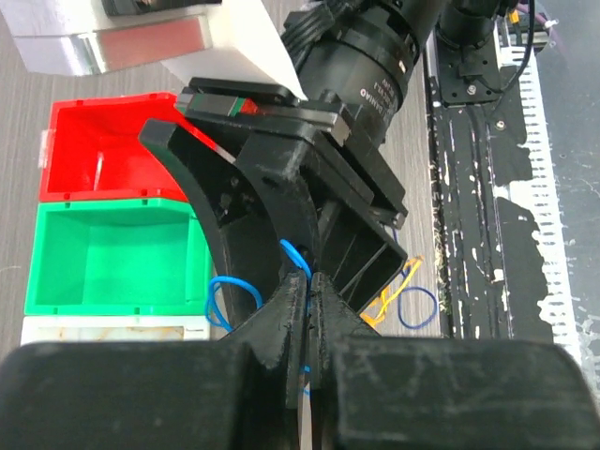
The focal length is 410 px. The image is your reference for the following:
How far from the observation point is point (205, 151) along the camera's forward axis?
163 millimetres

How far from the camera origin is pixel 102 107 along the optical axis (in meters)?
0.467

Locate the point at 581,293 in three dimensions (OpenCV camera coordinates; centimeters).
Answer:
(30.3, 7.4, 42.3)

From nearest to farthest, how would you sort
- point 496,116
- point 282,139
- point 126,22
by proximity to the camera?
point 126,22 → point 282,139 → point 496,116

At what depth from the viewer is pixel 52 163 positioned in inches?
17.91

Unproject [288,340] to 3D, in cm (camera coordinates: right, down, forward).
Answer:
(-0.2, 2.3, 8.2)

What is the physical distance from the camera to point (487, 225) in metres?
0.452

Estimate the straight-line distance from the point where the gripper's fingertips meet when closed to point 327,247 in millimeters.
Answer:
19

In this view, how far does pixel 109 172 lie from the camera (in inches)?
20.85

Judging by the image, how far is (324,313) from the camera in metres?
0.098

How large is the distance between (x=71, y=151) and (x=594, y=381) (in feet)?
2.074

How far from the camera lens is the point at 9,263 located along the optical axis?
523 millimetres

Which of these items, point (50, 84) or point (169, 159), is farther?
point (50, 84)

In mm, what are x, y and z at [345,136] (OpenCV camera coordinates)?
(14, -28, 127)

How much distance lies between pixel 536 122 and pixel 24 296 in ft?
2.164

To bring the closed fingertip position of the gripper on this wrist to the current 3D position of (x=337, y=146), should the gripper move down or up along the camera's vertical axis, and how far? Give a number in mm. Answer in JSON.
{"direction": "up", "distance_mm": 43}

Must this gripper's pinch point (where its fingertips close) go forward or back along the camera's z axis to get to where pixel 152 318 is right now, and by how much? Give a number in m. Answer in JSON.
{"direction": "forward", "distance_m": 0.256}

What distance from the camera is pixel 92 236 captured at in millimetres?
510

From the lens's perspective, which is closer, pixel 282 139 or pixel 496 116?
pixel 282 139

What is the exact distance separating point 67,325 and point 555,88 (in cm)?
60.7

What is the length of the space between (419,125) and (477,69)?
0.313 feet

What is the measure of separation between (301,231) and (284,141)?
0.032 m

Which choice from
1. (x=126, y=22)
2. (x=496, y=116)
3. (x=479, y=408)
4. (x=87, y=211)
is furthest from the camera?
(x=496, y=116)

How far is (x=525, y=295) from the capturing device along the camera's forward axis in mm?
431

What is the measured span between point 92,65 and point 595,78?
566 mm

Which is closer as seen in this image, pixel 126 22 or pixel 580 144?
pixel 126 22

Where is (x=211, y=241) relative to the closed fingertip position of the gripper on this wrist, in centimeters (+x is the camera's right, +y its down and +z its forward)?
(-4.2, -1.1, 3.4)
